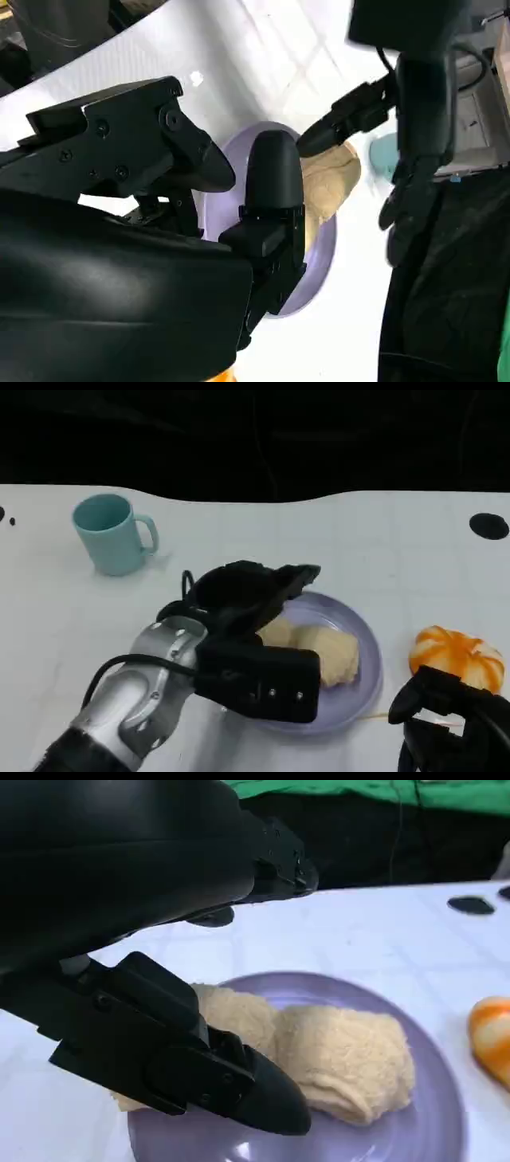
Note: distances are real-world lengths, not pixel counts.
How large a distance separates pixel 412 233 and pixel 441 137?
2.87 inches

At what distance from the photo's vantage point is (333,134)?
0.25 m

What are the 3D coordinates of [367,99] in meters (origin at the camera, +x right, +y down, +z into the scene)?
(0.087, -0.074, 0.242)

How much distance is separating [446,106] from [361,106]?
63 mm

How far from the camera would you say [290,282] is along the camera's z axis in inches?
4.27

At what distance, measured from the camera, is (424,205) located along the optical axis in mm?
221

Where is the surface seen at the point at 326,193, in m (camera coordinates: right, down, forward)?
(0.072, 0.000, 0.313)

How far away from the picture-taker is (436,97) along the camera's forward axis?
193 mm

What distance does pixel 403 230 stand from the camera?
0.750 feet

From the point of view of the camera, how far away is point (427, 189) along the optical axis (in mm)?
216

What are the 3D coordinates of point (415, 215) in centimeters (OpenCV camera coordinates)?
(11.5, 1.5, 22.3)

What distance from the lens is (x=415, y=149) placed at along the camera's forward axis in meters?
0.21

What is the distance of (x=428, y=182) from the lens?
214 mm

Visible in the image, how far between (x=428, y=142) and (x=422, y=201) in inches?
1.70

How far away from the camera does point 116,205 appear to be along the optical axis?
0.23 meters
